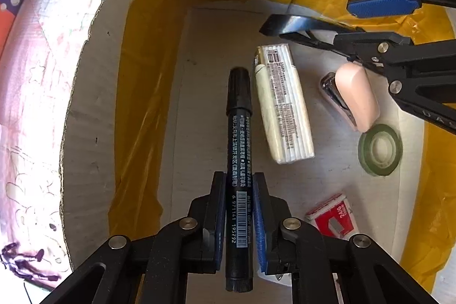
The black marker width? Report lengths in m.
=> The black marker is roughly 0.013 m across.
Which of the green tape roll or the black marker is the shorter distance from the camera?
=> From the camera's viewpoint, the closer of the green tape roll and the black marker is the black marker.
